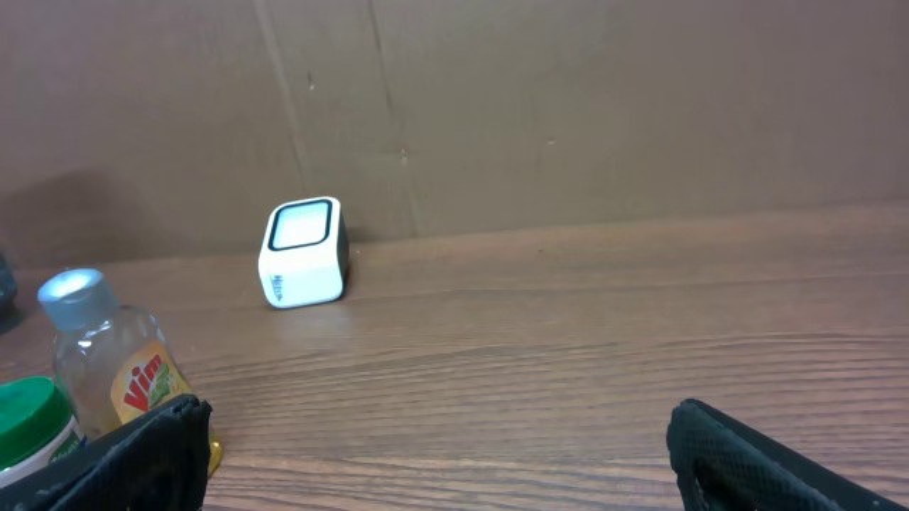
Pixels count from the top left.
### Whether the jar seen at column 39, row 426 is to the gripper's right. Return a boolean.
False

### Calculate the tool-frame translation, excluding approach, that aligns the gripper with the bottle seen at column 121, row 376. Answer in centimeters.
Left 19.5 cm and down 10.6 cm.

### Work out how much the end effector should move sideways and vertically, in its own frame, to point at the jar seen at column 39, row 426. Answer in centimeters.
Left 25.9 cm and down 14.7 cm.

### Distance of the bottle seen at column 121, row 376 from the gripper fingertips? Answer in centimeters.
26.3 cm.

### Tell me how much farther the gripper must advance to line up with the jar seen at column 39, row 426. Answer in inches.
5.6 in.

